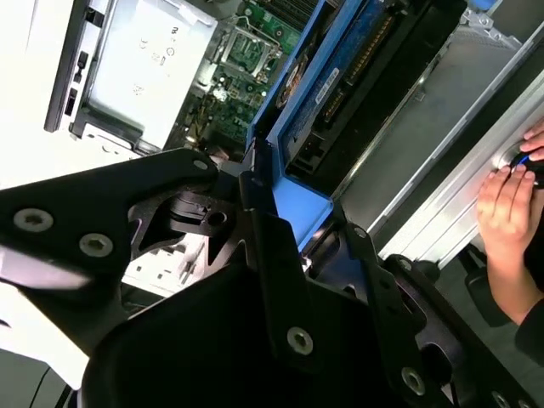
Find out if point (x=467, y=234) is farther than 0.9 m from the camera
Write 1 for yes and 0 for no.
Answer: 0
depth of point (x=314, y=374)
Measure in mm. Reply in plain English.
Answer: From where the picture was taken, point (x=314, y=374) is about 61 mm away.
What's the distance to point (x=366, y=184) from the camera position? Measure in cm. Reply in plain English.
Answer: In camera coordinates, point (x=366, y=184) has a depth of 44.8 cm.
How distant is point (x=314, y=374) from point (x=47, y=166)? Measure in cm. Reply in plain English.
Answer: In the real scene, point (x=47, y=166) and point (x=314, y=374) are separated by 56.9 cm, point to point.
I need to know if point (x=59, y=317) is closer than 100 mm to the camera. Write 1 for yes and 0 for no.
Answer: 1
